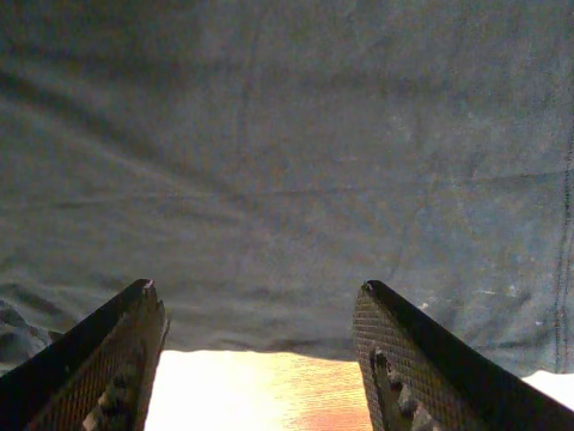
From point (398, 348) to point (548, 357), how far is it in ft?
0.676

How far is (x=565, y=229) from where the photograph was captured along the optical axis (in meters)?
0.199

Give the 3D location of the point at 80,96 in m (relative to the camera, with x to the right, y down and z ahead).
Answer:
(-0.113, -0.065, 0.204)

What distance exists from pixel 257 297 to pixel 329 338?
0.052 metres

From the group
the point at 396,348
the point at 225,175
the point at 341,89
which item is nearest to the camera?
the point at 396,348

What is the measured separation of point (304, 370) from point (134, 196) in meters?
0.158

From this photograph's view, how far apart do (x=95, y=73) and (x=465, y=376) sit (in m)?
0.216

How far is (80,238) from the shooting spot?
243mm

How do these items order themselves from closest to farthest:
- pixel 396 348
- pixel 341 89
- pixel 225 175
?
pixel 396 348, pixel 341 89, pixel 225 175

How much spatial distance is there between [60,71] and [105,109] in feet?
0.107

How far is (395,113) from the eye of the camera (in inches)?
7.38

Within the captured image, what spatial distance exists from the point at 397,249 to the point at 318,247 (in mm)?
42

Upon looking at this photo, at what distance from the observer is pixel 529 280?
0.211 meters

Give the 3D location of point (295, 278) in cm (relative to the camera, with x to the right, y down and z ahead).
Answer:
(0.5, 3.7, 22.9)

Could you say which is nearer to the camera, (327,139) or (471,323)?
(327,139)

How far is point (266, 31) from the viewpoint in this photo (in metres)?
0.181

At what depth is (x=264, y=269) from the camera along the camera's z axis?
230 millimetres

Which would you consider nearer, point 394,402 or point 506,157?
point 394,402

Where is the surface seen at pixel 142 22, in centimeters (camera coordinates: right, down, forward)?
(-7.2, -9.7, 18.7)

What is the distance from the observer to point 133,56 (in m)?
0.194

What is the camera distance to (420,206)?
0.205 metres

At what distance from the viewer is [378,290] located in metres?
0.087

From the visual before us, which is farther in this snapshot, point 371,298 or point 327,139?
point 327,139
